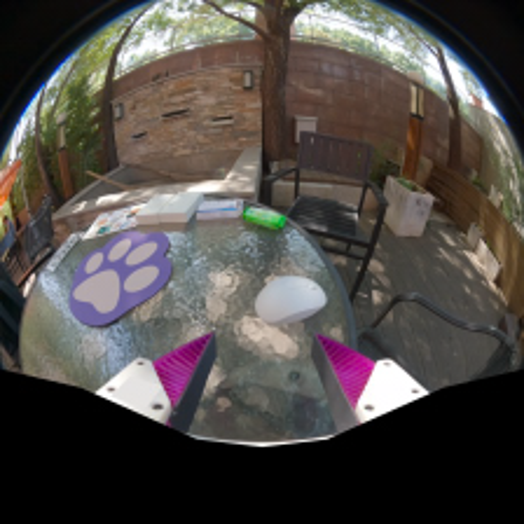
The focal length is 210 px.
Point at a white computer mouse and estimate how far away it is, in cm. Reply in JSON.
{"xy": [291, 298], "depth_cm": 24.1}
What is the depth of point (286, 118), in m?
2.532
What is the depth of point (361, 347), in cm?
58.3
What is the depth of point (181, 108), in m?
2.206
